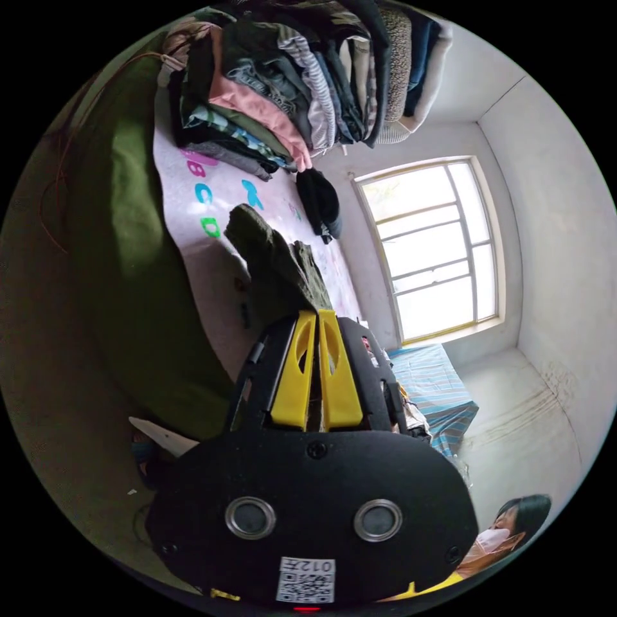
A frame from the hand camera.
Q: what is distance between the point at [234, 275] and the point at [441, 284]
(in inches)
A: 112.6 inches
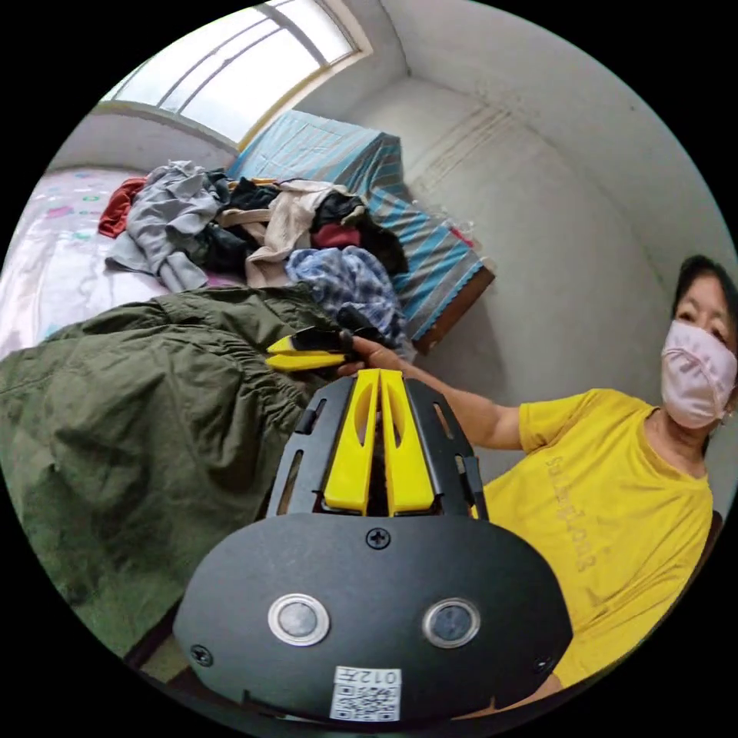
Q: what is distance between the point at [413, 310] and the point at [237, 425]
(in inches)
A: 41.9 inches
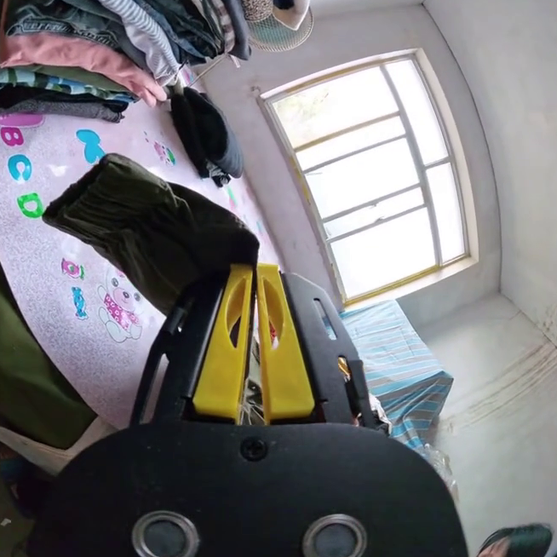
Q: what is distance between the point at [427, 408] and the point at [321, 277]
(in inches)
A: 66.8 inches
